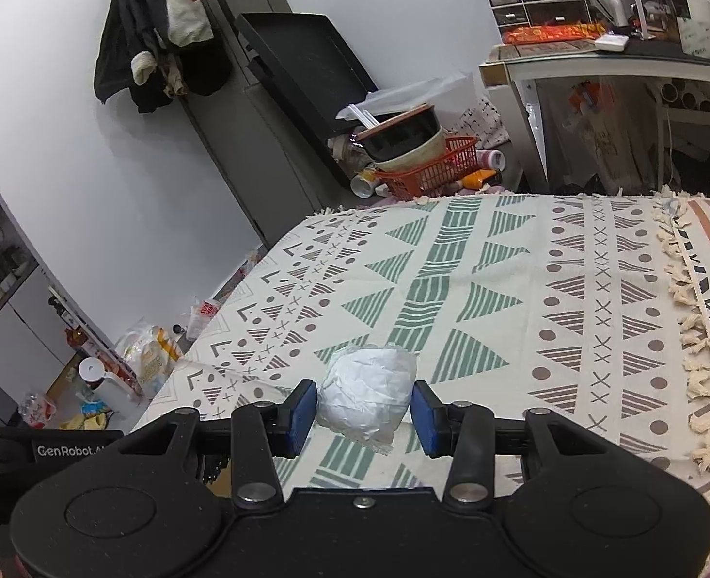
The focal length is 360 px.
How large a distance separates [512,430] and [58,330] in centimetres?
270.9

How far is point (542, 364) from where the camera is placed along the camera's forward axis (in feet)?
1.011

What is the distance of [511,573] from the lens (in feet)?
0.115

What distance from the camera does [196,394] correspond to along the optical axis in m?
0.506

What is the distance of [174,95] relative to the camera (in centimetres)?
115.5

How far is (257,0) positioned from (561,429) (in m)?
1.360

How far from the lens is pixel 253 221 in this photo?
1783mm

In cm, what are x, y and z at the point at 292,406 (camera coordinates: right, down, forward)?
(-1.9, 3.5, 10.4)

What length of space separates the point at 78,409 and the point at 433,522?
2230 millimetres

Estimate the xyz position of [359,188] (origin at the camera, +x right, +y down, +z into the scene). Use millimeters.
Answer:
(10, -247, 872)

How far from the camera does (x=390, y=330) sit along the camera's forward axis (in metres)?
0.439

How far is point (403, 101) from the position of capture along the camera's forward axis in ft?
2.396

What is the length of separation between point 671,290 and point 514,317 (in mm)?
192

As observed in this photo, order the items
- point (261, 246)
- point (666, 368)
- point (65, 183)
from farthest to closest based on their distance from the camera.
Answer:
point (261, 246) > point (65, 183) > point (666, 368)

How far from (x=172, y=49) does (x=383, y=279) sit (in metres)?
1.113

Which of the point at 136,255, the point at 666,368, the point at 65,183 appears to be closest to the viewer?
the point at 666,368

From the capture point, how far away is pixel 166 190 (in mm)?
1394

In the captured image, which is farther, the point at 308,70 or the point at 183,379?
the point at 308,70

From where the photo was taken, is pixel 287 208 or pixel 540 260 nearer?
pixel 540 260

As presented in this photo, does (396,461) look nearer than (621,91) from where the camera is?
Yes

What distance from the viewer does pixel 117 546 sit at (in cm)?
3.5

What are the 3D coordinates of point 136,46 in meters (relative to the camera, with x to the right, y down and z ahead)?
(-0.754, -0.839, 0.866)

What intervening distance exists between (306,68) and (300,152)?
0.714ft
